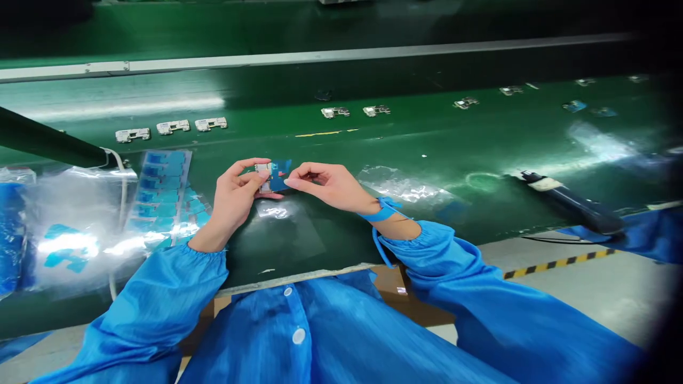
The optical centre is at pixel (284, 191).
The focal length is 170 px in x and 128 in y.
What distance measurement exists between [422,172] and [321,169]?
0.30 meters

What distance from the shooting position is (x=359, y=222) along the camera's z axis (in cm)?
33.8

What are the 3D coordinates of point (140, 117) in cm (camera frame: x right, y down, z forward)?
(-32.6, -22.3, 37.8)

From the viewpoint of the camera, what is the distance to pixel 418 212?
1.161 feet

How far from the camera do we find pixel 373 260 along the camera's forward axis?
1.043ft

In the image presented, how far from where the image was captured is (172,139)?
0.37 metres

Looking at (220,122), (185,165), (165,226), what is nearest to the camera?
(165,226)

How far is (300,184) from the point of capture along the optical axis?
24.7cm

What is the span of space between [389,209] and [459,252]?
0.493 ft

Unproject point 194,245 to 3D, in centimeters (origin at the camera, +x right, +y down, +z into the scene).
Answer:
(-12.5, 10.0, 23.4)

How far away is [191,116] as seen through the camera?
386 millimetres

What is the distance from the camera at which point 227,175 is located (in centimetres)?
25.5

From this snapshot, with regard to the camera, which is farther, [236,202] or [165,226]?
[165,226]

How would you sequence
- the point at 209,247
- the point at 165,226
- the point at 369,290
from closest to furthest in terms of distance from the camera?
1. the point at 209,247
2. the point at 165,226
3. the point at 369,290

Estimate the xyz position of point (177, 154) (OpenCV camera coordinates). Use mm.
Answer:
(-223, -103, 351)

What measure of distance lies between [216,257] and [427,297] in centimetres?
35.6

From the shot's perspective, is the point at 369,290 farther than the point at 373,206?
Yes

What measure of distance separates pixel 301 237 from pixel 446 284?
234mm

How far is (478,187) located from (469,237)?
154 millimetres

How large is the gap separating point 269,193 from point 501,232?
0.53m

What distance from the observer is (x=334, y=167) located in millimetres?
239

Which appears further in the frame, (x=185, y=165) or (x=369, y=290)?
(x=369, y=290)

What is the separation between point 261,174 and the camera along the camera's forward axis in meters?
0.27
